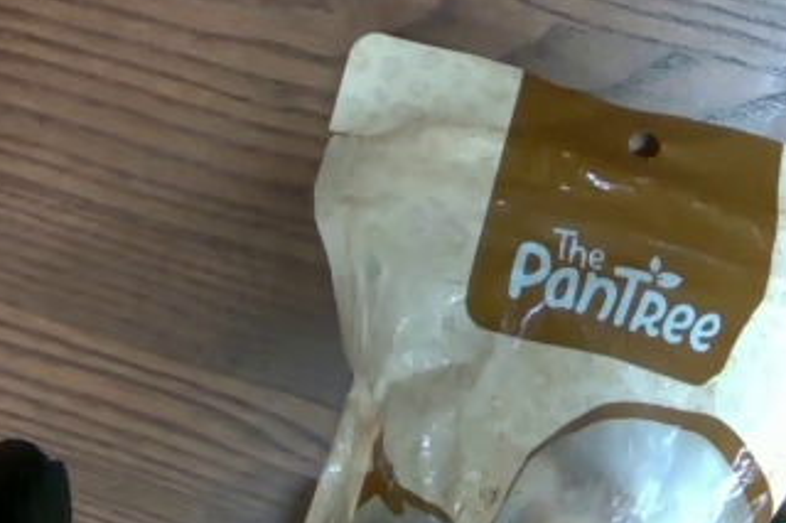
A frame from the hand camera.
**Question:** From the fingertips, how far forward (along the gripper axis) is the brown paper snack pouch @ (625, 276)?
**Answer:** roughly 88 mm

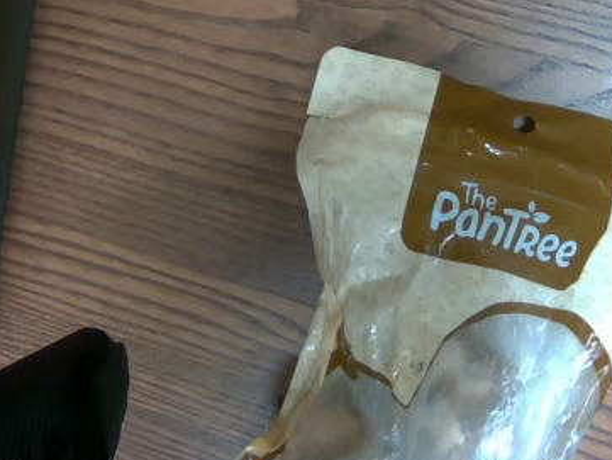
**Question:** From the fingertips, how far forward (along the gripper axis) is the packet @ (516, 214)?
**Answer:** roughly 88 mm

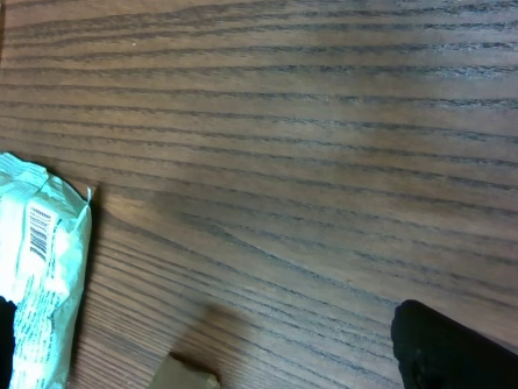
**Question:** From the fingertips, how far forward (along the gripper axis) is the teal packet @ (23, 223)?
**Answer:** roughly 71 mm

